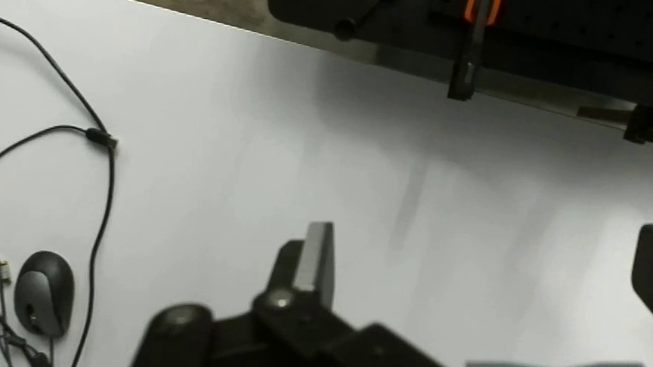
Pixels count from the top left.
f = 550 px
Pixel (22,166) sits 0.773 m from the camera.
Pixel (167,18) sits 0.701 m from the camera.
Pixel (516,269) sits 0.656 m from the camera.
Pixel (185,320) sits 0.107 m from the camera.
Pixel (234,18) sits 1.644 m from the camera.
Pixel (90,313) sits 0.784 m from the camera.
